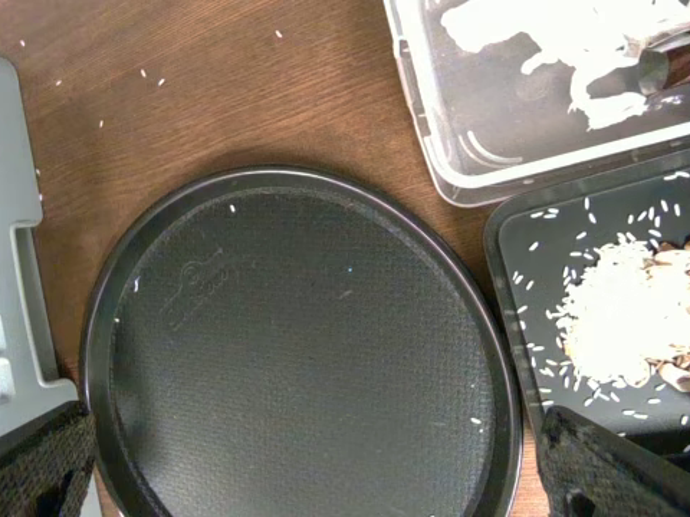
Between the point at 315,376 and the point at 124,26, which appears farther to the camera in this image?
the point at 124,26

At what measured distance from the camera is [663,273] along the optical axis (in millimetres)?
289

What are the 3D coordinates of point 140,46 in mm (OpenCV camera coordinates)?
(-180, -186, 395)

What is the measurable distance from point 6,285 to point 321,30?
34.0 centimetres

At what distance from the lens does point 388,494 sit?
13.55 inches

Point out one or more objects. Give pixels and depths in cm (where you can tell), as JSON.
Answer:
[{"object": "clear tub", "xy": [490, 160]}, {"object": "black rectangular tray", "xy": [534, 244], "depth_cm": 31.1}]

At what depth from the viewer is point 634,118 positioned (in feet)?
0.950

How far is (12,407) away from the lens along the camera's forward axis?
36.9 cm

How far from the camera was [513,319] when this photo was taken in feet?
1.028

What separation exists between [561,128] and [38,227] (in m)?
0.461

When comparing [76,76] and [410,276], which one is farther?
[76,76]

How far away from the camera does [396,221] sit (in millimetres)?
328

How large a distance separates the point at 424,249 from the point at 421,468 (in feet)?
0.515

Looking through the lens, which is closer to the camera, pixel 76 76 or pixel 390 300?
pixel 390 300

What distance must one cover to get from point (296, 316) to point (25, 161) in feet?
1.015

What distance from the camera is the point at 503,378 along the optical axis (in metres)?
0.310

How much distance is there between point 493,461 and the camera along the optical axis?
31.8 cm

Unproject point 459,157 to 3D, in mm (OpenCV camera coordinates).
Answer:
(76, -68, 319)
